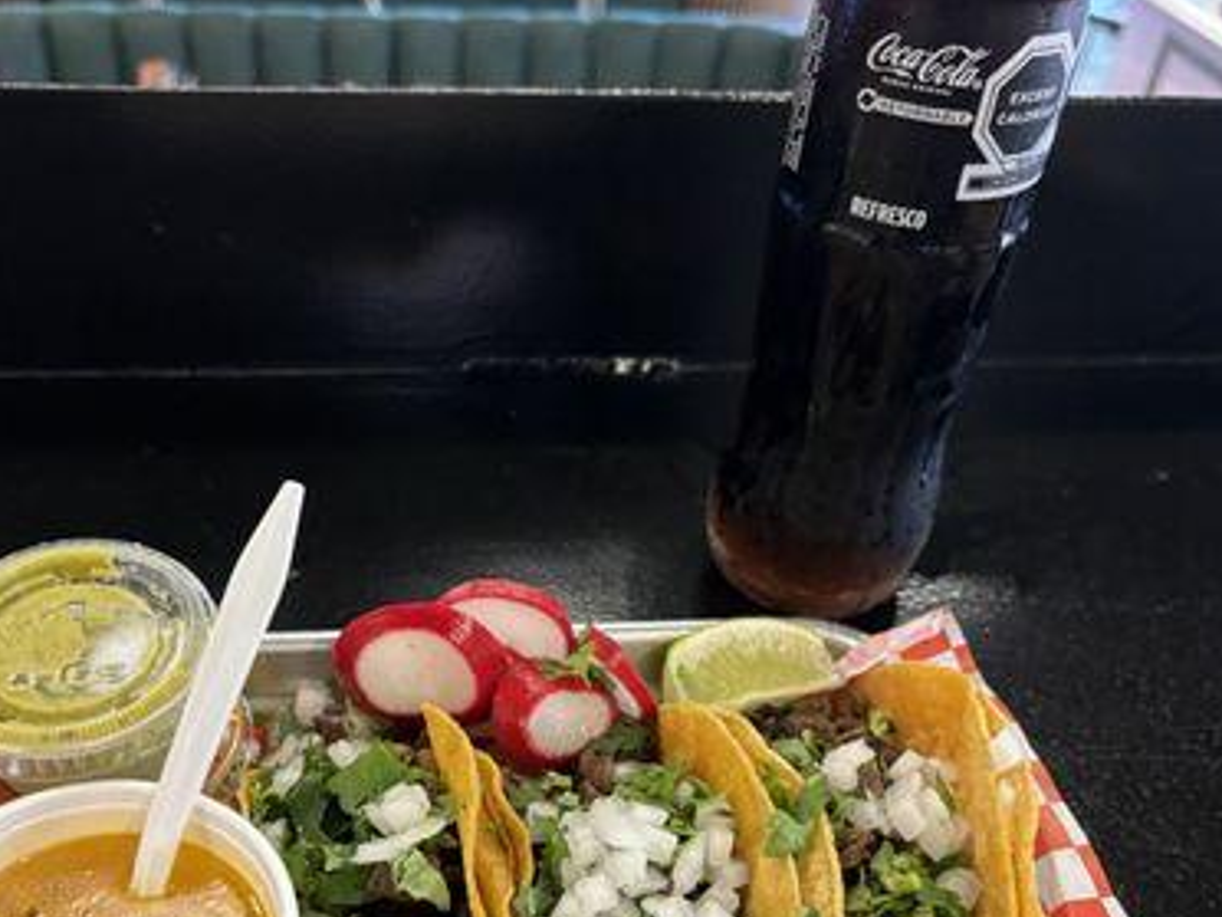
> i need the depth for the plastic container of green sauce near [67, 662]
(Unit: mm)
407 mm
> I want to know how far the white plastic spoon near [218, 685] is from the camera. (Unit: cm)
36.6 cm
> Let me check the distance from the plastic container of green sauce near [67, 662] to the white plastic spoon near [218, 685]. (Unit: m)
0.059 m
